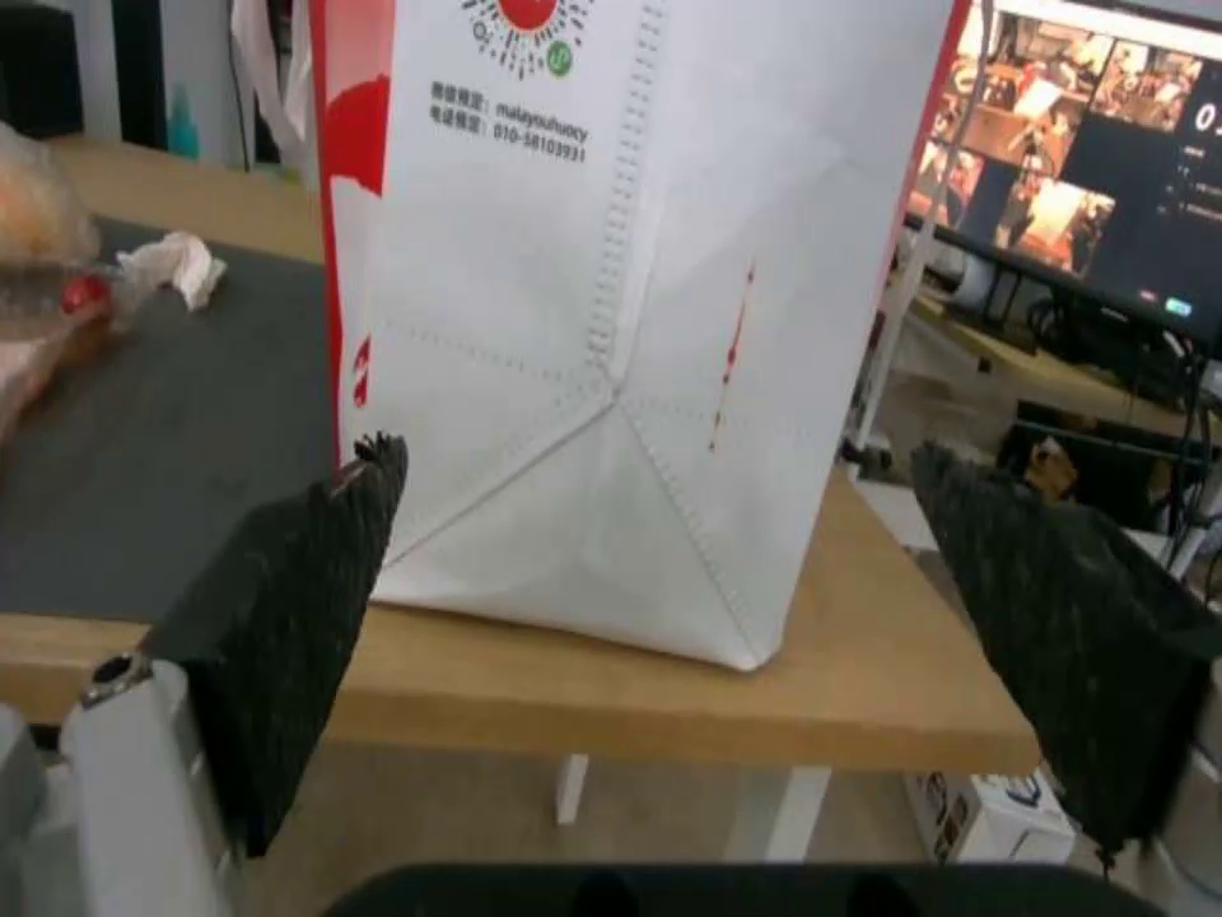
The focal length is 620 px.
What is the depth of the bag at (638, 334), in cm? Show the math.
Real size ≈ 21.9 cm
Opposite edges: (335, 334), (866, 334)
Apparent size = 866 - 335 = 531 px
Depth = focal length · real size / apparent size = 620 · 21.9 / 531 = 25.6 cm
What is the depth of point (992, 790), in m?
1.22
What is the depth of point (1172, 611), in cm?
7.9
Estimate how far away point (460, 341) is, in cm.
24.5
